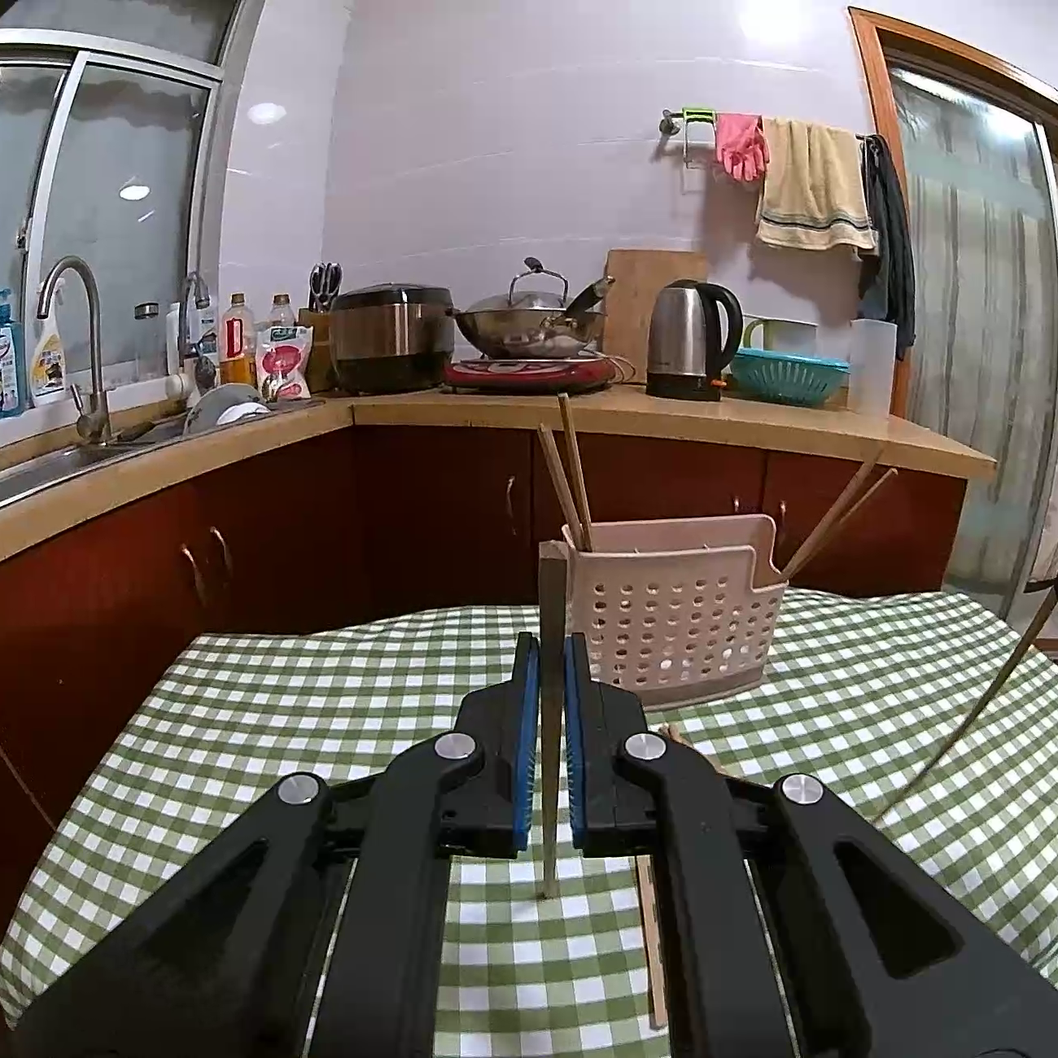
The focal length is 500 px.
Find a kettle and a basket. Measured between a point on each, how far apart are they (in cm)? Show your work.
Kettle: at (689, 354), depth ~ 87.7 cm
Basket: at (675, 604), depth ~ 36.6 cm
Gap across the image ~ 41.3 cm
Depth gap = 87.7 - 36.6 = 51.1 cm
Straight-line distance = sqrt(gap across the image**2 + depth gap**2) = sqrt(41.3**2 + 51.1**2) = 65.7 cm
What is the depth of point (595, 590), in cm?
35.6
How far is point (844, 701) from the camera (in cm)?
38.8
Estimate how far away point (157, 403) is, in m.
0.885
